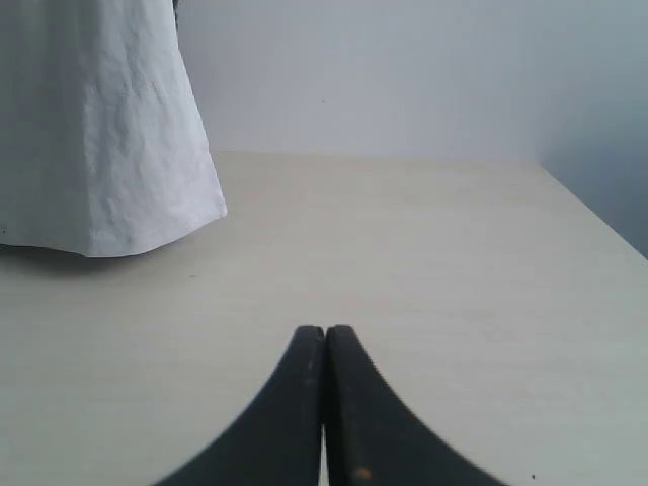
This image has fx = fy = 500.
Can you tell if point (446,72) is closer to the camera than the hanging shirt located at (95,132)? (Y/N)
N
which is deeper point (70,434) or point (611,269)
point (611,269)
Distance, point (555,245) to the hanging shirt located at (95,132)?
0.479 meters
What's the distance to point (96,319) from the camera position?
0.392 meters
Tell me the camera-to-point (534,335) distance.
0.424 meters
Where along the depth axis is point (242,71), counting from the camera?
0.659 meters
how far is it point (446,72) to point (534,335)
0.401 meters
